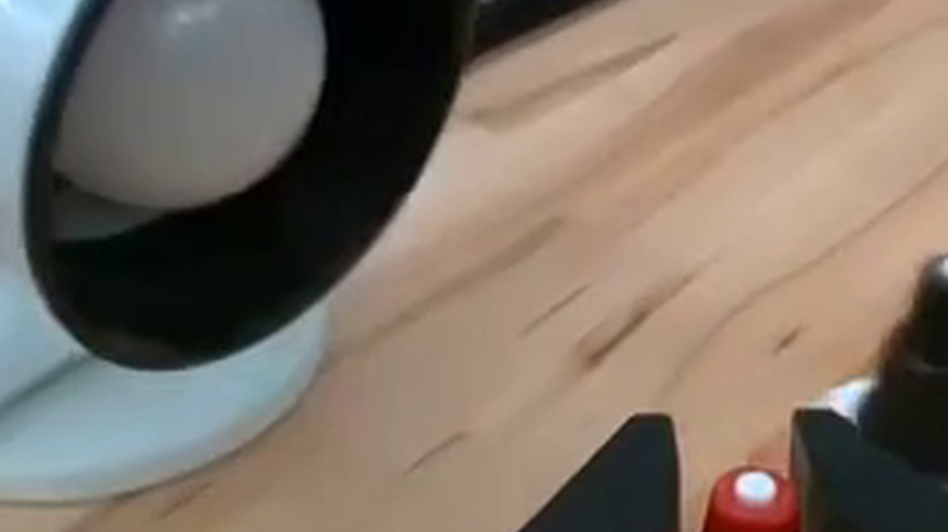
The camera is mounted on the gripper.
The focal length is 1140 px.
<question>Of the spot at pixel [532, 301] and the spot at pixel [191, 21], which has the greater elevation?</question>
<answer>spot at pixel [191, 21]</answer>
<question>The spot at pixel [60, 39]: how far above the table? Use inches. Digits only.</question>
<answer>4.9</answer>
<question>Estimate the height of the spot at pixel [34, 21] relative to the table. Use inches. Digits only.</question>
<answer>4.9</answer>
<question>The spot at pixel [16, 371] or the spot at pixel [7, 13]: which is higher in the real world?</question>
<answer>spot at pixel [7, 13]</answer>
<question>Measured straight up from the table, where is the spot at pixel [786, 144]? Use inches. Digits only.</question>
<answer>0.0</answer>
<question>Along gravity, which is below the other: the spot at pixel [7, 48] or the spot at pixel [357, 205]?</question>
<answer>spot at pixel [357, 205]</answer>
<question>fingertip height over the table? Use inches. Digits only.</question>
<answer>4.4</answer>
